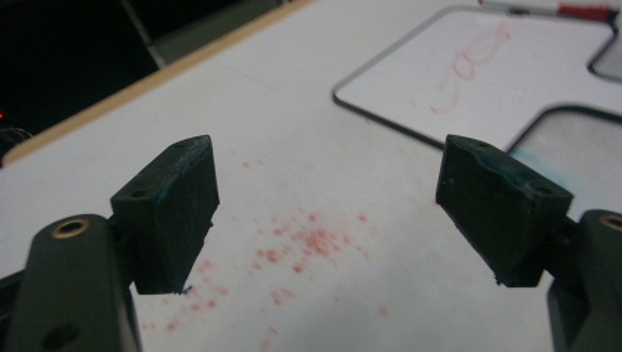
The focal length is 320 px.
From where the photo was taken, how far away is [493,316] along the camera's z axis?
14.4 centimetres

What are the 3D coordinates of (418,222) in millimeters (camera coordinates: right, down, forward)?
(64, 27, 185)

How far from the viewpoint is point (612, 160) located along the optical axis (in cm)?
18.4

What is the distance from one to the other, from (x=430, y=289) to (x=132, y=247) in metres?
0.138

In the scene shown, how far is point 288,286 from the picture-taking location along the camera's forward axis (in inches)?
6.92

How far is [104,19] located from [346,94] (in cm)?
152.2

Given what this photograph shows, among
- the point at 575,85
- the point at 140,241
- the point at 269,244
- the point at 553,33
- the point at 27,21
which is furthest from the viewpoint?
the point at 27,21

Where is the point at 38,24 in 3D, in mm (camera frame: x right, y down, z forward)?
(-1085, -607, 1265)

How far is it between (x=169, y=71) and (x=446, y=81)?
351 millimetres

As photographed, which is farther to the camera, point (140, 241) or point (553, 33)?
point (553, 33)

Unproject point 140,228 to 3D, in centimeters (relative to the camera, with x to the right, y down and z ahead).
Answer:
(-3.9, 1.2, 7.3)

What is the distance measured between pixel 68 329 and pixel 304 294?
133 mm

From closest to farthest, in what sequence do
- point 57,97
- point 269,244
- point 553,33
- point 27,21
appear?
point 269,244, point 553,33, point 27,21, point 57,97

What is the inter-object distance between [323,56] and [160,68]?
143.3 cm

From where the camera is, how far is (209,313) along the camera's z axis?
0.575ft

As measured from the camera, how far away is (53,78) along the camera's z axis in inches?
54.41

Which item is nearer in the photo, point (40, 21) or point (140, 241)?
point (140, 241)

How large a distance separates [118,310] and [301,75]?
0.313 m

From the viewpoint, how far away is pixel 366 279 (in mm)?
169

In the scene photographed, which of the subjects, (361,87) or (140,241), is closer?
(140,241)

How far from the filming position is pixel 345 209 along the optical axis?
8.03 inches

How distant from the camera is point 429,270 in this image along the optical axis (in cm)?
16.4

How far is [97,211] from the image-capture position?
0.841 ft
